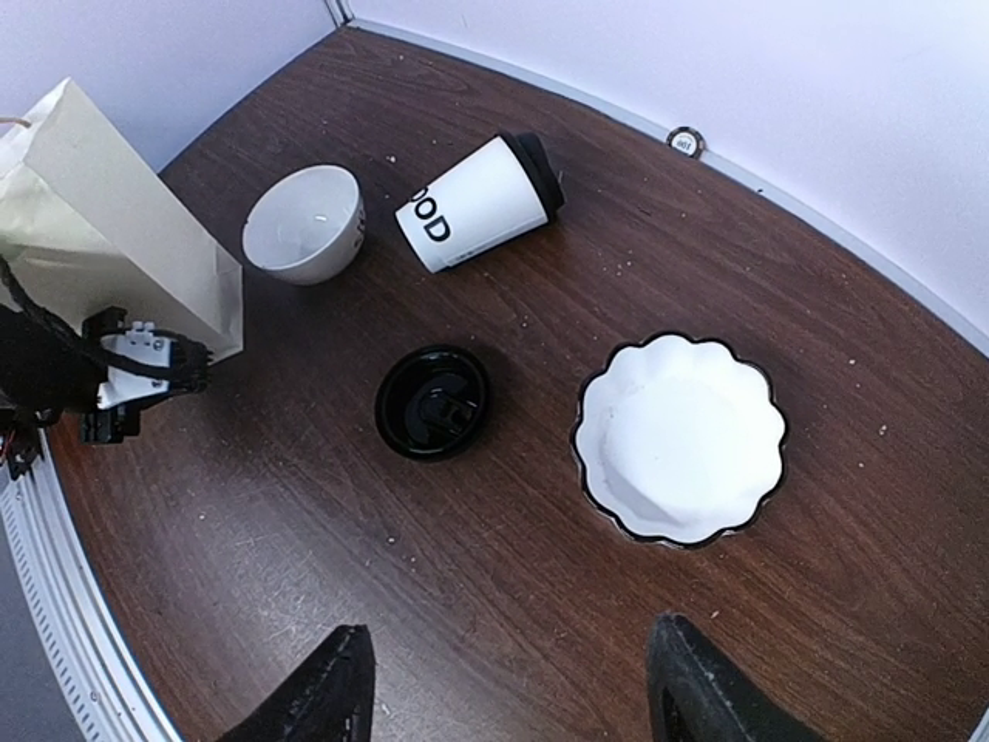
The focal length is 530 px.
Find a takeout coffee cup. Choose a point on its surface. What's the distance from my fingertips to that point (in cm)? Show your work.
Where the fingertips would meet: pixel (510, 648), depth ≈ 9.2 cm
Takeout coffee cup: pixel (476, 203), depth ≈ 38.2 cm
Ahead = object depth − fingertip depth = 38.2 − 9.2 = 29.0 cm
Right of the fingertips ≈ -2.1 cm
Down from the fingertips ≈ -17.8 cm
Total distance = √(ahead² + right² + down²) = √(29.0² + (-2.1)² + (-17.8)²) = 34.1 cm
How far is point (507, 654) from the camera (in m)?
0.312
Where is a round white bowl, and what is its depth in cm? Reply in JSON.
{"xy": [305, 221], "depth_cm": 46.6}
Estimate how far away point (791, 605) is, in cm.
29.0
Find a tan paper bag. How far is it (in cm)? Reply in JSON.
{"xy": [116, 217], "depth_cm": 29.9}
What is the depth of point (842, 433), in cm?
32.9
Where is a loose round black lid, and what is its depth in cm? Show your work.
Position in the image: (433, 402)
Edges: (413, 457), (450, 346)
Span in pixels = √((450 − 413)² + (457 − 346)²) = 117 px
Physical span ≈ 8.6 cm
Depth = focal length × physical span / span in pixels = 530 × 8.6 / 117 = 39.0 cm
